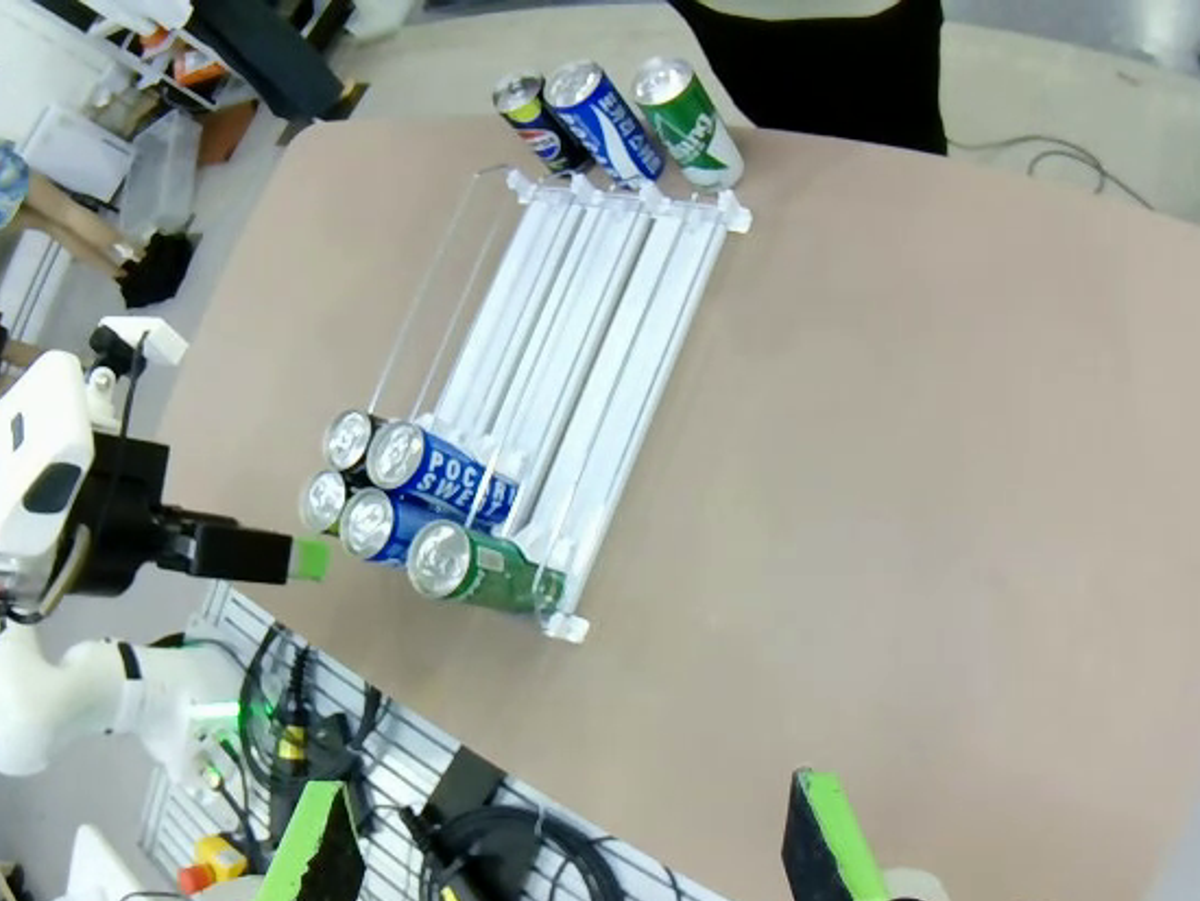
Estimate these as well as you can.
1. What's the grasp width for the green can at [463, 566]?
4.7 centimetres
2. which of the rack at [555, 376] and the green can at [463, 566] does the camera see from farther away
the rack
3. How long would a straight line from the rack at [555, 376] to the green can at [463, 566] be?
23.0 centimetres
